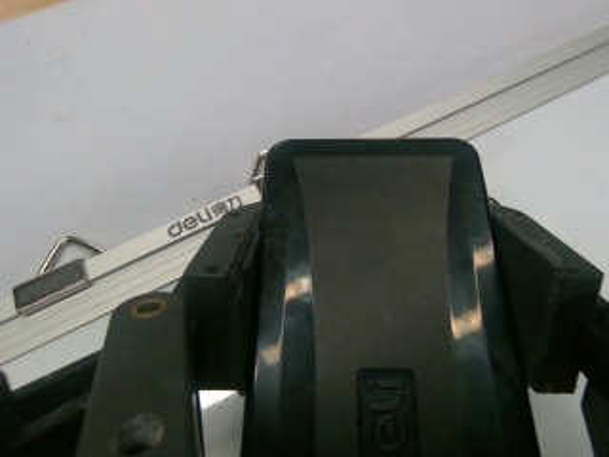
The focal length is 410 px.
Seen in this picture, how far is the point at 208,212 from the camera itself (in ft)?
0.39

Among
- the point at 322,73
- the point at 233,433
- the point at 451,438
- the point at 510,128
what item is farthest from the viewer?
the point at 322,73

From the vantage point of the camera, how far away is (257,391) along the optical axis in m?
0.07

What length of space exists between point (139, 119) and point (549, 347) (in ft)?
0.49

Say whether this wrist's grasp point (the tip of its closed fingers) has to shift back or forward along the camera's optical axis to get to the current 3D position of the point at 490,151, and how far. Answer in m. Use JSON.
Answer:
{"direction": "forward", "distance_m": 0.023}

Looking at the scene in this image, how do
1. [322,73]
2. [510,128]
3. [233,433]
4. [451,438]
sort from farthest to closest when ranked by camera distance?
[322,73] → [510,128] → [233,433] → [451,438]

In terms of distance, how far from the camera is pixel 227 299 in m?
0.07

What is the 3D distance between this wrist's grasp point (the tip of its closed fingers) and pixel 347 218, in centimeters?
2.9

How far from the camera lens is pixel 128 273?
0.11 meters

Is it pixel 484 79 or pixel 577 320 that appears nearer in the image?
pixel 577 320

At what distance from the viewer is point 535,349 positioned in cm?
6.9

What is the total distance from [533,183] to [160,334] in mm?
118

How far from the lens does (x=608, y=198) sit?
0.12 meters

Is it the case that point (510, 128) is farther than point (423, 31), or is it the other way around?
point (423, 31)

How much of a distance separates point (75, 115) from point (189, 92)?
0.04 m

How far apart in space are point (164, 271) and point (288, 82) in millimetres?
88

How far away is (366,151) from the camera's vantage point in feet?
0.30

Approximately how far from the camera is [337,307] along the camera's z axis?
0.243ft

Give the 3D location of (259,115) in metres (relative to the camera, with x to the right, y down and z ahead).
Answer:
(-0.016, -0.042, 0.153)

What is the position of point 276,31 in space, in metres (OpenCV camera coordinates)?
(-0.011, -0.083, 0.175)

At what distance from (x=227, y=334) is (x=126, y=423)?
24 mm

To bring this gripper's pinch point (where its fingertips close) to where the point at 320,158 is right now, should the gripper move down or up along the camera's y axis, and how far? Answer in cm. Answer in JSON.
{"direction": "up", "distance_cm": 1.7}

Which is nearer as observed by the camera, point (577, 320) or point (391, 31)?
point (577, 320)

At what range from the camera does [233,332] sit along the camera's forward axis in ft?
0.23

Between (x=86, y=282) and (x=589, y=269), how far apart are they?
0.11 meters

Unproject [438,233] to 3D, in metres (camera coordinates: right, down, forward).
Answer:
(0.027, 0.001, 0.081)

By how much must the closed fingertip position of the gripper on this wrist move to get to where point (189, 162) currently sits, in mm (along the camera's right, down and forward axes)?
(-56, -25, 34)
